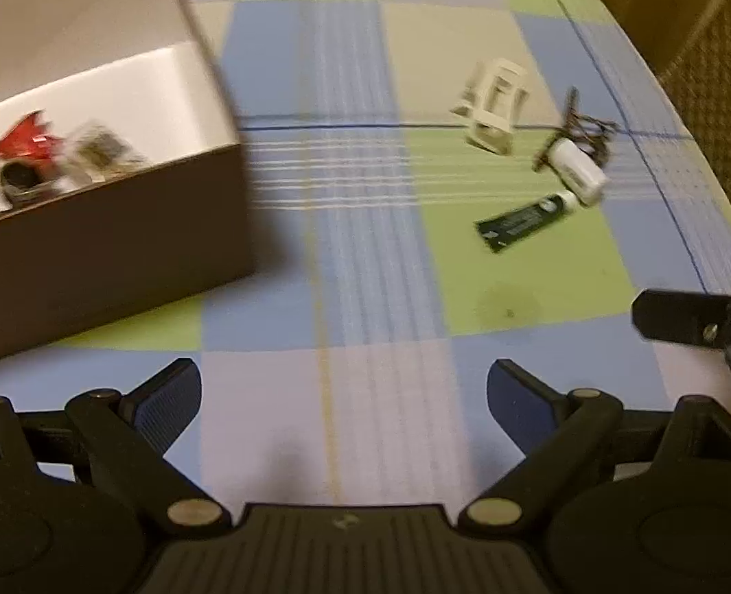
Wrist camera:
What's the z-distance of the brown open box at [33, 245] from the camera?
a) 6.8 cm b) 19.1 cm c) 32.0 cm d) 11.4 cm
b)
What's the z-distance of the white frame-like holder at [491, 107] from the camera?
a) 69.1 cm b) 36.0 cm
b)
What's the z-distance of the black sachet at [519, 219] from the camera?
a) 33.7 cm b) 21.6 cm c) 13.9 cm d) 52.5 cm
a)
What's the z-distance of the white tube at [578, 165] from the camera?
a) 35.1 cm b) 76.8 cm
a)
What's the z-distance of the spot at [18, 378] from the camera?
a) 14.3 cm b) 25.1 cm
b)
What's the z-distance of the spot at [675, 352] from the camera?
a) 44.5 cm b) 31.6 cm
b)
